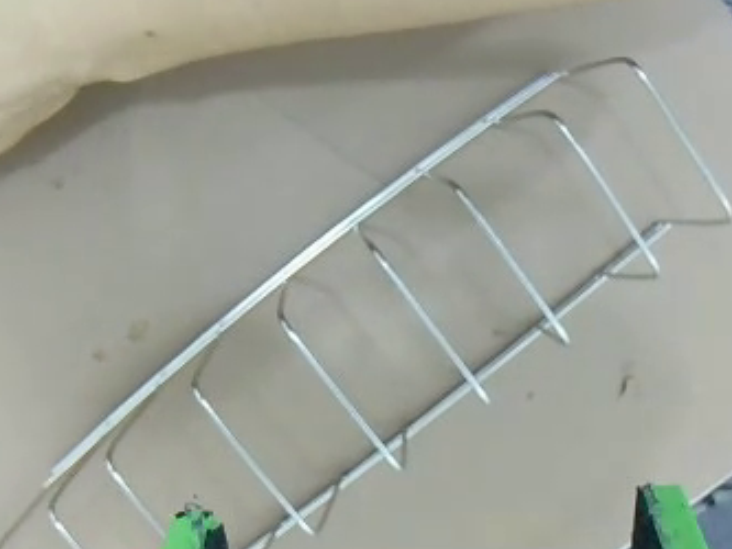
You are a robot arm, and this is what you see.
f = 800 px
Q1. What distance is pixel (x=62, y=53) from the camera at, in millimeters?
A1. About 256 mm

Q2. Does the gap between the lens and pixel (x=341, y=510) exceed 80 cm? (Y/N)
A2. N

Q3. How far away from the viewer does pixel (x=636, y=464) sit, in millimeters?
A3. About 344 mm

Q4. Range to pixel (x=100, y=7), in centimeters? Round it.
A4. About 25 cm

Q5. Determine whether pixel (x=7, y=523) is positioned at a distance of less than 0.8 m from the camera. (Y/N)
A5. Y

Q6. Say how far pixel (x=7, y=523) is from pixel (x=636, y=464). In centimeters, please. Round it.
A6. About 31 cm

